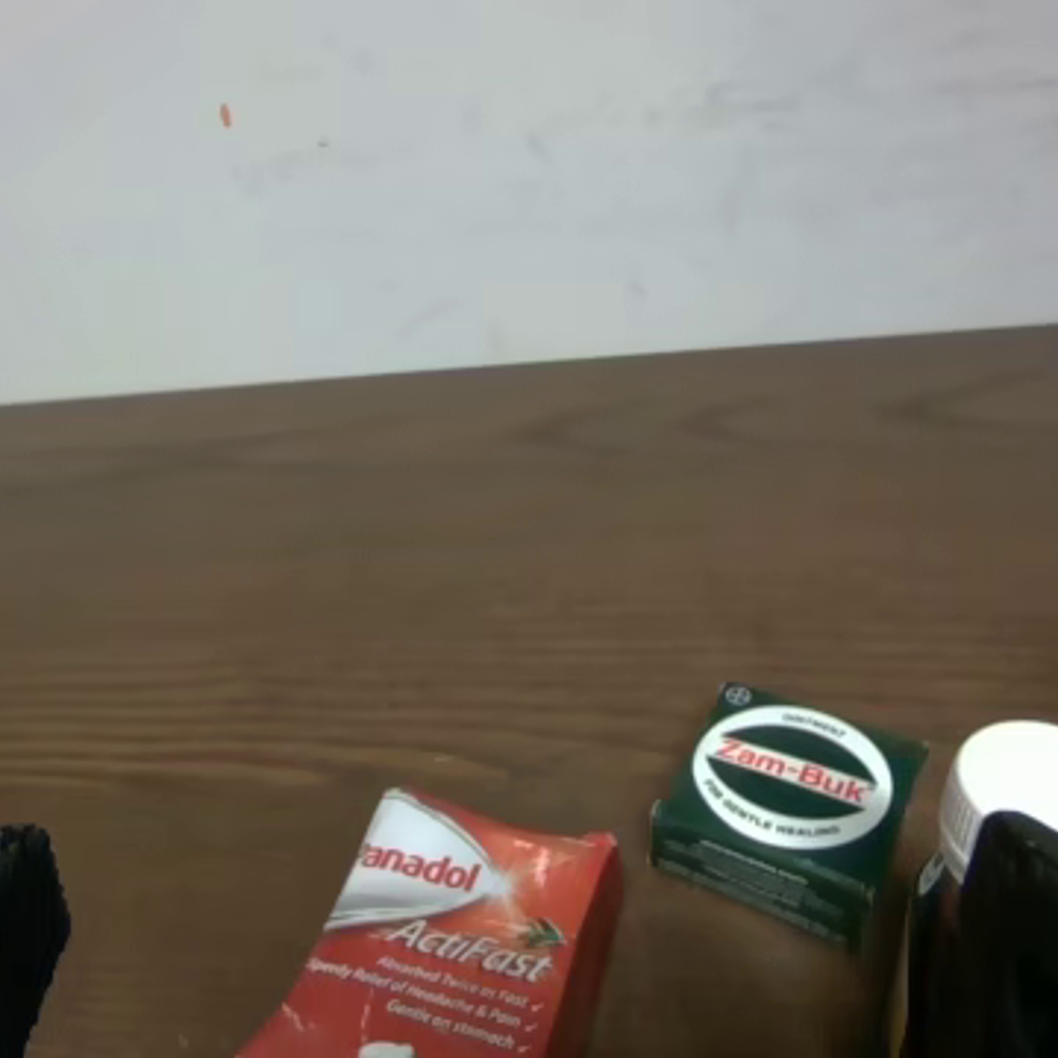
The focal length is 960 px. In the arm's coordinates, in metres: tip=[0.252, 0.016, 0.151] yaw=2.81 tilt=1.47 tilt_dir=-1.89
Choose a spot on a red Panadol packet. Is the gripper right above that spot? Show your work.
Red Panadol packet: at (459, 953)
Spot straight below the gripper: below the picture
Offset right in the picture: about -0.017 m
Offset up in the picture: about 0.078 m
Picture right, in the arm's axes = (cos(yaw), sin(yaw)) = (cos(2.81), sin(2.81)) = (-0.946, 0.326)
Picture up, in the arm's axes = (-sin(yaw), cos(yaw)) = (-0.326, -0.946)
Move = offset right * picture right + offset up * picture up = -0.017 * (-0.946, 0.326) + 0.078 * (-0.326, -0.946) = (-0.009, -0.079) m
New position = tip + move = (0.252, 0.016) + (-0.009, -0.079) = (0.243, -0.063) m
Length of the move = sqrt((-0.009)^2 + (-0.079)^2) = 0.080 m
Lined up (within 0.02 m)? 0.080 >= 0.02, so no
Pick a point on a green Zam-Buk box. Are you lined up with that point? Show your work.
Green Zam-Buk box: at (780, 818)
Spot straight below the gripper: below the picture
Offset right in the picture: about 0.071 m
Offset up in the picture: about 0.121 m
Picture right, in the arm's axes = (cos(yaw), sin(yaw)) = (cos(2.81), sin(2.81)) = (-0.946, 0.326)
Picture up, in the arm's axes = (-sin(yaw), cos(yaw)) = (-0.326, -0.946)
Move = offset right * picture right + offset up * picture up = 0.071 * (-0.946, 0.326) + 0.121 * (-0.326, -0.946) = (-0.107, -0.091) m
New position = tip + move = (0.252, 0.016) + (-0.107, -0.091) = (0.145, -0.075) m
Length of the move = sqrt((-0.107)^2 + (-0.091)^2) = 0.140 m
Lined up (within 0.02 m)? 0.140 >= 0.02, so no
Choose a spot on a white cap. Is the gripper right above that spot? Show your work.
White cap: at (1033, 768)
Spot straight below the gripper: below the picture
Offset right in the picture: about 0.093 m
Offset up in the picture: about 0.058 m
Picture right, in the arm's axes = (cos(yaw), sin(yaw)) = (cos(2.81), sin(2.81)) = (-0.946, 0.326)
Picture up, in the arm's axes = (-sin(yaw), cos(yaw)) = (-0.326, -0.946)
Move = offset right * picture right + offset up * picture up = 0.093 * (-0.946, 0.326) + 0.058 * (-0.326, -0.946) = (-0.107, -0.025) m
New position = tip + move = (0.252, 0.016) + (-0.107, -0.025) = (0.145, -0.009) m
Length of the move = sqrt((-0.107)^2 + (-0.025)^2) = 0.110 m
Lined up (within 0.02 m)? 0.110 >= 0.02, so no
